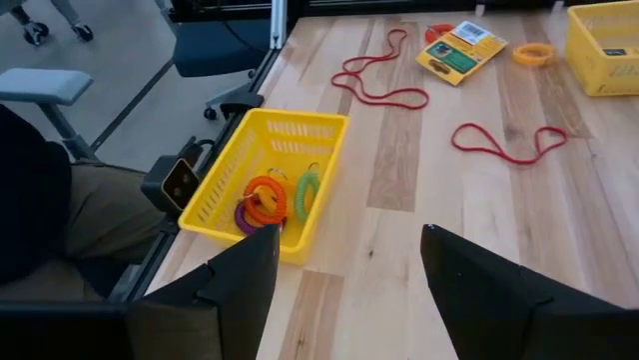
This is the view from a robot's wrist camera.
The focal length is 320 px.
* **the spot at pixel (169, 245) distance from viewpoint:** 32.7 cm.
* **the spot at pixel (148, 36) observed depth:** 265.9 cm.
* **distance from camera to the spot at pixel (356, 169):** 35.3 cm.
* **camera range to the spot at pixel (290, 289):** 28.0 cm.
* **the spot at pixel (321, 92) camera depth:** 44.8 cm.
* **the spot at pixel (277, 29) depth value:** 54.0 cm.
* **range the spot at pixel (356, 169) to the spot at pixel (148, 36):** 297.2 cm.
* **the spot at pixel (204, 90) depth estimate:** 201.7 cm.
